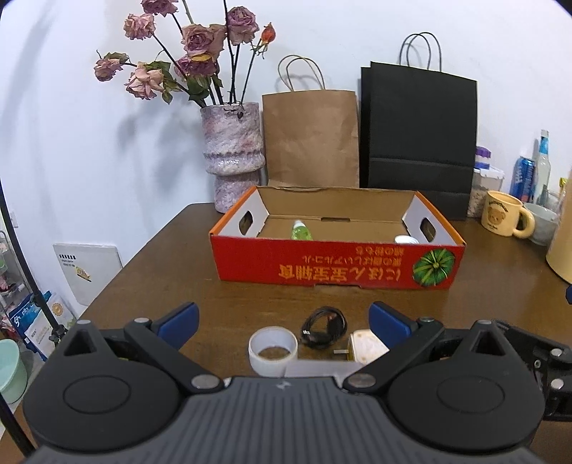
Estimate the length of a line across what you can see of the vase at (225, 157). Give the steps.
True span ≈ 12.4 cm
Edge pixels: (205, 160), (263, 153)
Apparent span = sqrt((263 - 205)^2 + (160 - 153)^2) = 58 px
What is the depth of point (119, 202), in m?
0.736
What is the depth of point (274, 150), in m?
0.582
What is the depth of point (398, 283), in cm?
32.5
